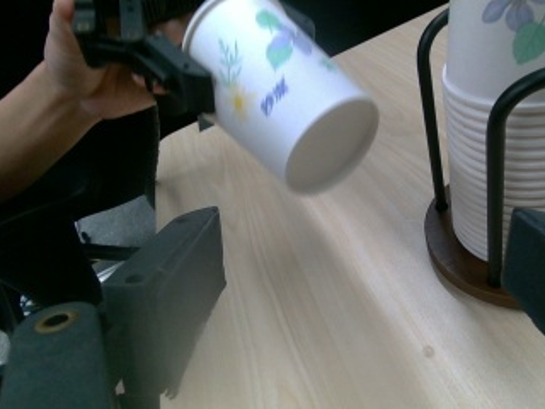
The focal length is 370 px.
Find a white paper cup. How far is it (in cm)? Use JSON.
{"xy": [297, 113], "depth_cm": 14.4}
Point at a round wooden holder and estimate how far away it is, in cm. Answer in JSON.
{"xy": [458, 266], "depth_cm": 20.8}
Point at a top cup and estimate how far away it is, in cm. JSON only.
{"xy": [511, 36], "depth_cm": 12.5}
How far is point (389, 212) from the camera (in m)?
0.271
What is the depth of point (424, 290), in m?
0.218
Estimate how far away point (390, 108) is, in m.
0.370
